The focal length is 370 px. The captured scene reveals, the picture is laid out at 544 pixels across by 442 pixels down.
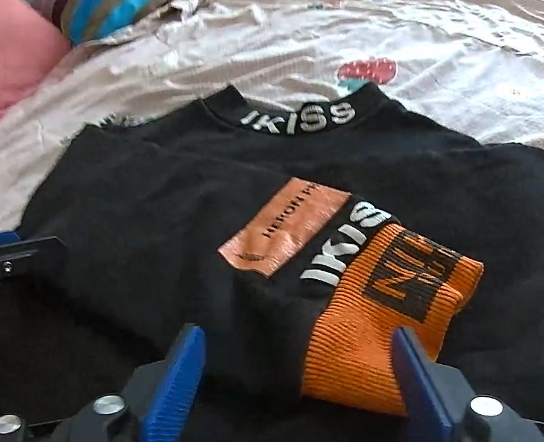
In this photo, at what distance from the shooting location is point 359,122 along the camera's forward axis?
10.32 inches

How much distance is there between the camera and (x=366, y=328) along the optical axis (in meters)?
0.14

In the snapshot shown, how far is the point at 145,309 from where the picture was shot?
0.17 meters

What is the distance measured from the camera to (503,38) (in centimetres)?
34.5

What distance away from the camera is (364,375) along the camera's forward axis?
128mm

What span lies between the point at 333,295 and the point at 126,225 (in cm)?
12.9

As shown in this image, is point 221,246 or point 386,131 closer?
point 221,246

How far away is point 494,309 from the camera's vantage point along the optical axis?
0.14 metres

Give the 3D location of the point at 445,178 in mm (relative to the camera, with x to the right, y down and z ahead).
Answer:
(101, -26, 198)

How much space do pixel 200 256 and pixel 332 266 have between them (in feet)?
0.22

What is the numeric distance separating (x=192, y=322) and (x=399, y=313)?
91mm

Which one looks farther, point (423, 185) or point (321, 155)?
point (321, 155)

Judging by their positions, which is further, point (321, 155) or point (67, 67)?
point (67, 67)

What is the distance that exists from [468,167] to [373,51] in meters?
0.23

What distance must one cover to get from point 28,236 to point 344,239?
0.765ft

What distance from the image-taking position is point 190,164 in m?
0.25

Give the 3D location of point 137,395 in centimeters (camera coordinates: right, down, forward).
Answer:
(-3.3, 4.1, 7.7)

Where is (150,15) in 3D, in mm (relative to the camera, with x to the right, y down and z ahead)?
(-267, -443, 677)

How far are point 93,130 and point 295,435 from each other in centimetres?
31.4

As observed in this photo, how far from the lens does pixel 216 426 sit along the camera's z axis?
5.19 inches

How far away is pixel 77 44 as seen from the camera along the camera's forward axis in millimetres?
682

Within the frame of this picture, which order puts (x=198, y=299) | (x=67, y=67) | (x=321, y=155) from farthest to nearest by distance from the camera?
1. (x=67, y=67)
2. (x=321, y=155)
3. (x=198, y=299)

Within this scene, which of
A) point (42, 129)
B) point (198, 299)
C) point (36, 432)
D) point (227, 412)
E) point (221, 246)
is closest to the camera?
point (36, 432)
